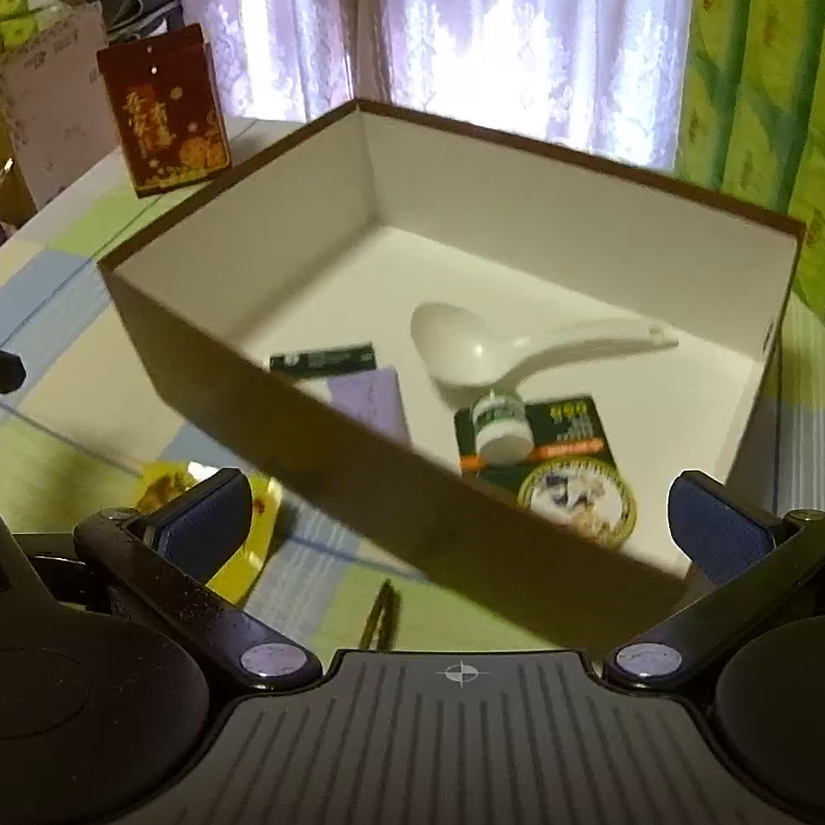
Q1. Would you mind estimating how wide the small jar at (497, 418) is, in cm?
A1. 3.0

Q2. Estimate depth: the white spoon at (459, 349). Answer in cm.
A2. 41.7

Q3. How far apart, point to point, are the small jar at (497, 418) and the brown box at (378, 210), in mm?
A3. 259

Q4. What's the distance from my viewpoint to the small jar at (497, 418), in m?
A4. 0.359

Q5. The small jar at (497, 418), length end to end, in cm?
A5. 4.3

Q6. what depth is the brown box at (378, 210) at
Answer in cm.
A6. 54.7

